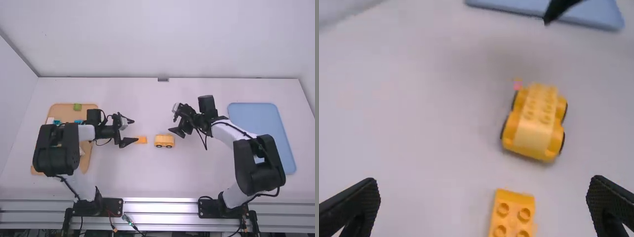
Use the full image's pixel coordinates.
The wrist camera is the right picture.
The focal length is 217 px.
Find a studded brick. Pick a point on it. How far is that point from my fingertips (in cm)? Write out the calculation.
Where the fingertips would meet: pixel (484, 188), depth ≈ 9.5 cm
Studded brick: pixel (511, 218), depth ≈ 16.5 cm
Forward = object depth - fingertip depth = 16.5 - 9.5 = 7.0 cm
Right of the fingertips ≈ 2.1 cm
Down from the fingertips ≈ 4.8 cm
Total distance = sqrt(forward^2 + right^2 + down^2) = sqrt(7.0^2 + 2.1^2 + 4.8^2) = 8.7 cm
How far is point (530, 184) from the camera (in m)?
0.204
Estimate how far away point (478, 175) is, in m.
0.209
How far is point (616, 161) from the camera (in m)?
0.228
